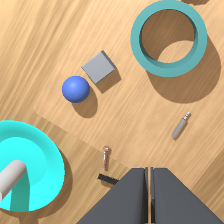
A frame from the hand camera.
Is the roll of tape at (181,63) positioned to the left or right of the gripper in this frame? Should be right.
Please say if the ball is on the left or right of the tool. Easy: left.
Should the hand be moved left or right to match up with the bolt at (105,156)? The bolt at (105,156)? left.
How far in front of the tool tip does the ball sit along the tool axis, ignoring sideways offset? Still 31.2cm.
